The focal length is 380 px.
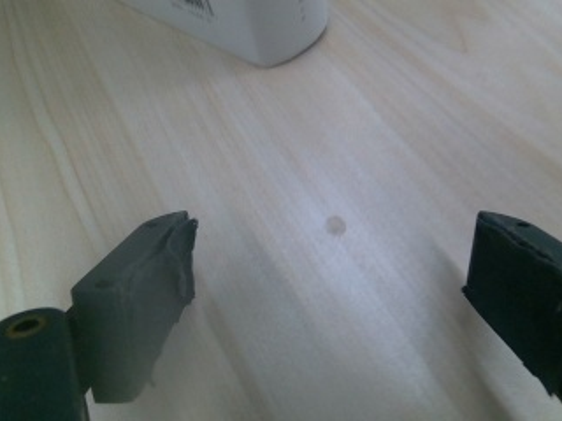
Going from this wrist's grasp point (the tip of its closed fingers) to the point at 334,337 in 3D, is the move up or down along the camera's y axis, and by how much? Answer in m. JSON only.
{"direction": "down", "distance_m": 0.028}

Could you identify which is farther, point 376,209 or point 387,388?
point 376,209

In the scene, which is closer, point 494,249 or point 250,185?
point 494,249

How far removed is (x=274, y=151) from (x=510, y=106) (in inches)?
3.43

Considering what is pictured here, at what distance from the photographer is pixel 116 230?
123 mm

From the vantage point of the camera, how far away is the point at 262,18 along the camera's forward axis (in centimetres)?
13.3

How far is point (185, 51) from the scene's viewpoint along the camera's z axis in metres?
0.159

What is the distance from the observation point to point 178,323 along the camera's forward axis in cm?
10.8

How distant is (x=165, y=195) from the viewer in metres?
0.127

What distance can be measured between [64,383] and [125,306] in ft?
0.052

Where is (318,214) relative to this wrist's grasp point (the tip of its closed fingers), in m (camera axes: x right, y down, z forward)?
(-0.002, -0.005, 0.008)

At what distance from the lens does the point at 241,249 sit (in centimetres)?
11.7

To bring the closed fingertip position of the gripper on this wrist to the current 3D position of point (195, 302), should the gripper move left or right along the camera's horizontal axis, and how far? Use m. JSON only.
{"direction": "left", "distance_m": 0.038}

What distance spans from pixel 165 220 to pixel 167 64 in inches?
3.68

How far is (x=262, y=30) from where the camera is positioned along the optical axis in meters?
0.137

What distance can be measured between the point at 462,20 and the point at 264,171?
109 millimetres

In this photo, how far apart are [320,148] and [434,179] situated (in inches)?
1.55

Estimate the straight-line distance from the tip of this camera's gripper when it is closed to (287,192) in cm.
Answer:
2.1

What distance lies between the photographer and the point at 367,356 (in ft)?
0.327

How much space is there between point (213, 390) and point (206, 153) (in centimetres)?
7.6

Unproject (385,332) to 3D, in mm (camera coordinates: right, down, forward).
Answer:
(28, 33, 102)

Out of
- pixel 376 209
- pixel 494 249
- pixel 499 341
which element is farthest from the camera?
pixel 376 209

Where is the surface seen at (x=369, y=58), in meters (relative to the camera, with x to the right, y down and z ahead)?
(0.035, -0.060, 0.150)

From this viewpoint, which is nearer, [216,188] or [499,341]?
[499,341]

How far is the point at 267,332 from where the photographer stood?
10.5cm

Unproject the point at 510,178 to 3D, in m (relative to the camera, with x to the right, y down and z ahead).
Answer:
(0.075, -0.011, 0.121)

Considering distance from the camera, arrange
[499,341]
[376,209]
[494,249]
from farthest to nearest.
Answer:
[376,209] → [499,341] → [494,249]
